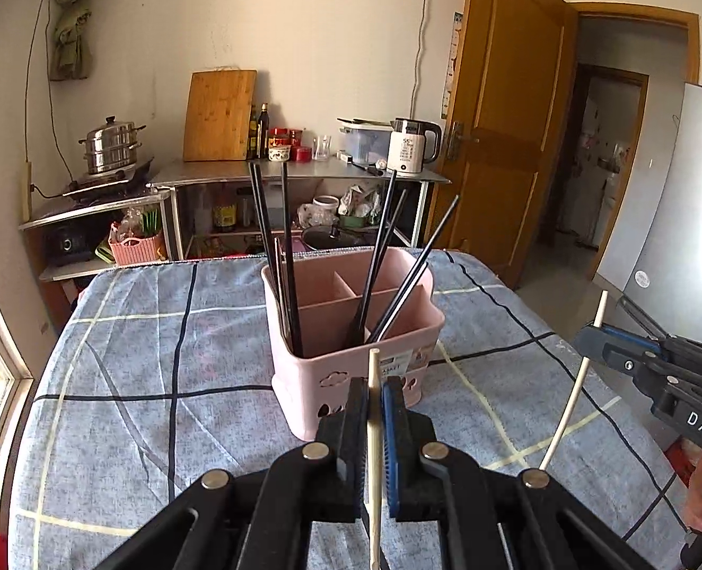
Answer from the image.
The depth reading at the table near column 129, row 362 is 323 millimetres.
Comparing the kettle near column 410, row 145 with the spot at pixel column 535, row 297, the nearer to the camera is the kettle near column 410, row 145.
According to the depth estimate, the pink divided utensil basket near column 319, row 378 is 245 millimetres from the camera.
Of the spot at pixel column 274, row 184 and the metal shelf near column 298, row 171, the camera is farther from the spot at pixel column 274, row 184.
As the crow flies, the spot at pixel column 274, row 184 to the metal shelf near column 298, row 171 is 274 millimetres.
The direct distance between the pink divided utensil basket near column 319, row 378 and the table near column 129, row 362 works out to 261 millimetres.
